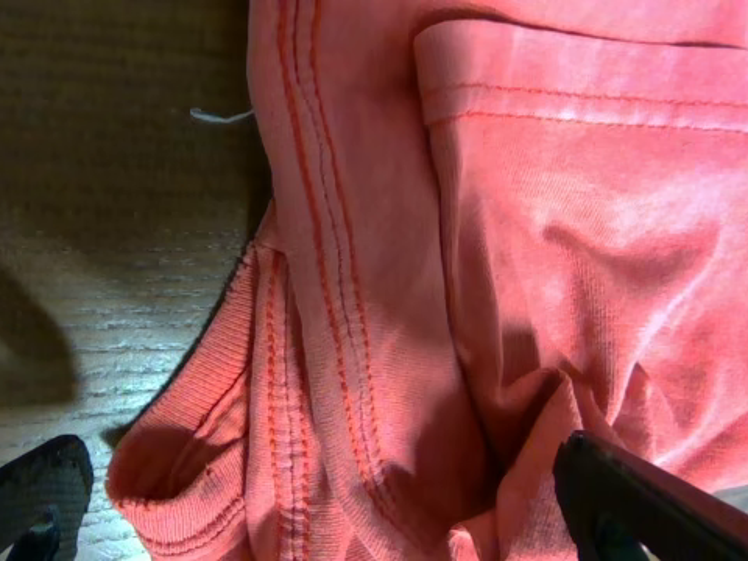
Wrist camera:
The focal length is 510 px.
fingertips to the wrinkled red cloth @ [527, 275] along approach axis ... 4 cm
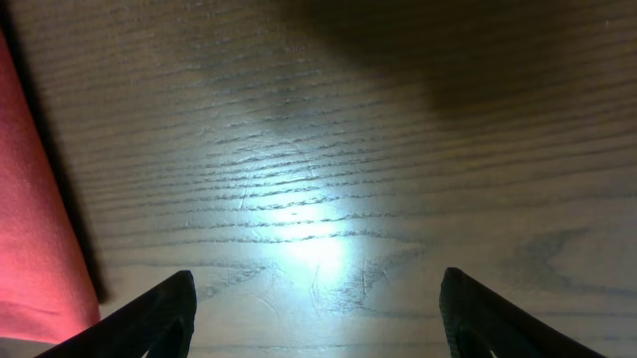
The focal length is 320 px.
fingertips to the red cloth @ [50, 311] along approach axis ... 6 cm
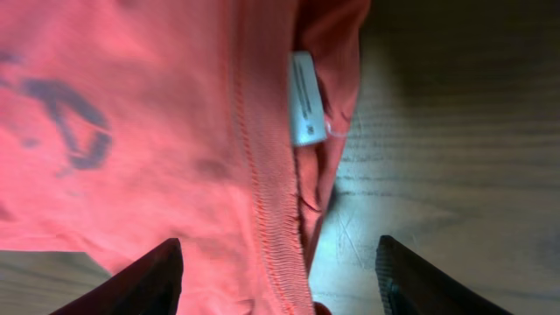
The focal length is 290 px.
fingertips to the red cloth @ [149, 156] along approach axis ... 7 cm
